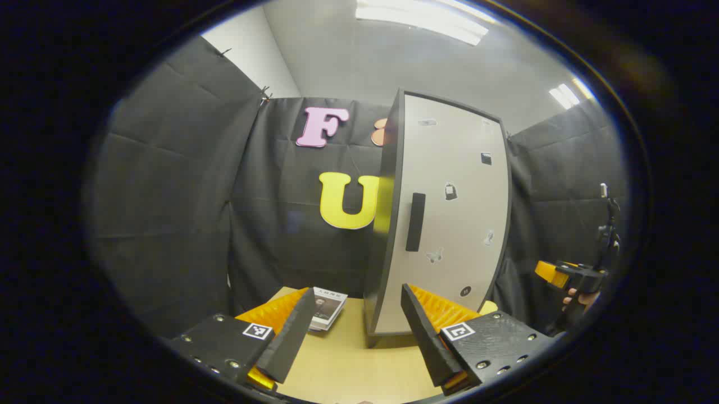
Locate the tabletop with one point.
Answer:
(348, 365)

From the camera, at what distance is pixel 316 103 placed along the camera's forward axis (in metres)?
1.079

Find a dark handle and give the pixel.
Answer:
(415, 221)

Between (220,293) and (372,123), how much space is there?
4.962 ft

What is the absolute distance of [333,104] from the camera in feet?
3.588

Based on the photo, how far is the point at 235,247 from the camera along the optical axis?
814 mm

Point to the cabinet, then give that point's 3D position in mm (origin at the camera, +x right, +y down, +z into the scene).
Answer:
(444, 224), at (221, 58, 421)

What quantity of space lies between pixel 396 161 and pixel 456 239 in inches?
11.23

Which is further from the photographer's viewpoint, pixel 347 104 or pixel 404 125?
pixel 347 104

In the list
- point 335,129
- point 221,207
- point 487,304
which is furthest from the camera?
point 335,129

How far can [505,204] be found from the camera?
1.418ft

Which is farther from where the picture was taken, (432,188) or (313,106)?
(313,106)

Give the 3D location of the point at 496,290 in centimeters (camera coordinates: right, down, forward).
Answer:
(98.6, 69.8, 84.7)

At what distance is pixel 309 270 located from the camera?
929 mm

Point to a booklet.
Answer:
(327, 307)

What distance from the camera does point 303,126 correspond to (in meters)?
1.039

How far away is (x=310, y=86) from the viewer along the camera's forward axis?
223.9 cm

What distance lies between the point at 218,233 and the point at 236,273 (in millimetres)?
292

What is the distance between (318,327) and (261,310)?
0.565 metres

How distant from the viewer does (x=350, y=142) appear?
1.055m

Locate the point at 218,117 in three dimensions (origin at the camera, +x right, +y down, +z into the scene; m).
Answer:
(-0.774, -0.552, 0.655)
